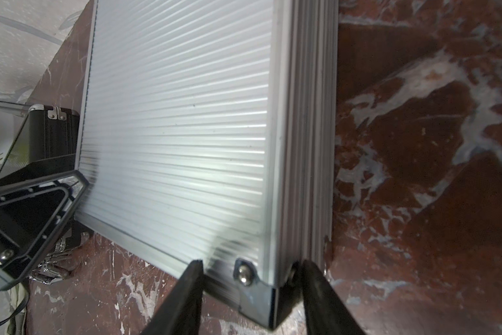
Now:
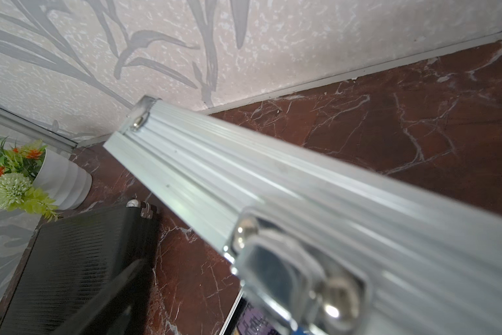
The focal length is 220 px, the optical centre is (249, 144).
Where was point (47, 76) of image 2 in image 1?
out of view
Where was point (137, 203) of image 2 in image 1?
[39, 107]
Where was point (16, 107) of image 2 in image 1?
out of view
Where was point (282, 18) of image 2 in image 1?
out of view
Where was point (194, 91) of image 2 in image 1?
out of view
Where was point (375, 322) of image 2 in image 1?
moved
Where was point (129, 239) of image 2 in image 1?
[40, 140]
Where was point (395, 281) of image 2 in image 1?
moved
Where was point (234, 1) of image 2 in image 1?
out of view
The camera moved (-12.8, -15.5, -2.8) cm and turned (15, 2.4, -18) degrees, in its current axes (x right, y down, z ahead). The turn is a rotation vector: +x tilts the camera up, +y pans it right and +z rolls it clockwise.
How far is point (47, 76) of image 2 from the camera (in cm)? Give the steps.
Match in image 1: out of view, so can't triangulate
Depth by eye ≈ 47.6 cm
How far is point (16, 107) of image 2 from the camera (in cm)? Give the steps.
Match in image 1: out of view, so can't triangulate
Depth by eye ≈ 60.1 cm
